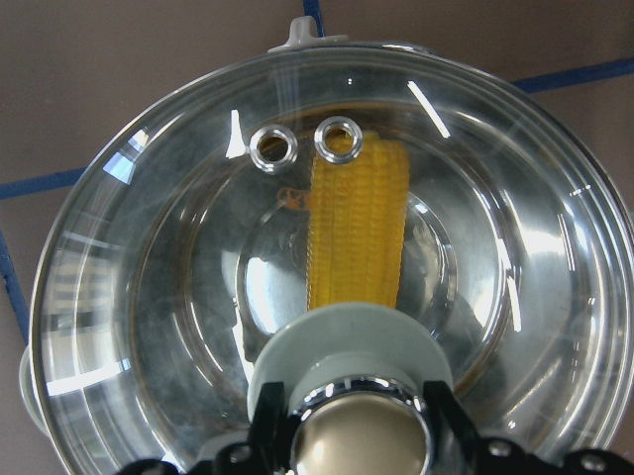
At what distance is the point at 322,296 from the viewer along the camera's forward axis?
234mm

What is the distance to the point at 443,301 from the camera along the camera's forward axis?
287 millimetres

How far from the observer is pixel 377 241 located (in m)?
0.224

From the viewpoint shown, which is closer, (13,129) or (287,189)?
(287,189)

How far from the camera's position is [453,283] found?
28.4 centimetres

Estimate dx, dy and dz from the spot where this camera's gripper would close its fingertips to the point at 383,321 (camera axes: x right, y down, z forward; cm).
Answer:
(1.1, -3.0, 0.1)

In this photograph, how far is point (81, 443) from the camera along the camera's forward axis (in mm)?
192

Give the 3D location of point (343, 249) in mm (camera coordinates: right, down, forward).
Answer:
(10, 8, 225)

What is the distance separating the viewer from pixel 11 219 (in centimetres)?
30.9

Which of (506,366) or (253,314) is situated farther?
(253,314)

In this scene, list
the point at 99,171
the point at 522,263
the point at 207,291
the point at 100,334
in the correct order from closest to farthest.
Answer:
the point at 99,171
the point at 100,334
the point at 522,263
the point at 207,291

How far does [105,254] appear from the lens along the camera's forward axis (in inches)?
7.71

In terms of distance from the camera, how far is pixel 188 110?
0.181m

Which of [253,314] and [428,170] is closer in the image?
[428,170]

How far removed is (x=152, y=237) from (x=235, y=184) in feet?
0.170

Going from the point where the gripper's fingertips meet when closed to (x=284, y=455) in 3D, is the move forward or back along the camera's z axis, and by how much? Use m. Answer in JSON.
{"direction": "back", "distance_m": 0.022}

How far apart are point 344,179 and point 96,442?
0.523 feet

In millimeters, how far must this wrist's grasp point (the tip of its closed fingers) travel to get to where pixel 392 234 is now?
93

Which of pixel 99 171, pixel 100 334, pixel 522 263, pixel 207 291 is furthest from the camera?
pixel 207 291

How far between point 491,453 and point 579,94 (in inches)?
10.82

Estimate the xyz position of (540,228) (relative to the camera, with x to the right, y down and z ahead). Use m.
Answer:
(0.103, -0.003, 0.218)

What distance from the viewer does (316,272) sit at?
0.765 feet

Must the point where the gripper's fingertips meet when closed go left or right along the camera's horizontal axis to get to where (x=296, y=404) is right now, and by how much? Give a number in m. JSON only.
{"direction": "left", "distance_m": 0.019}

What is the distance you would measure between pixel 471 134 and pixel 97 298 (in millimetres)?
178

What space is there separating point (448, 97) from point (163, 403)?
194 millimetres

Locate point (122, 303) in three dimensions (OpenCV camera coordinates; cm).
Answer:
(-9.3, 3.2, 21.3)

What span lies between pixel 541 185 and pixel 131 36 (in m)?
0.254
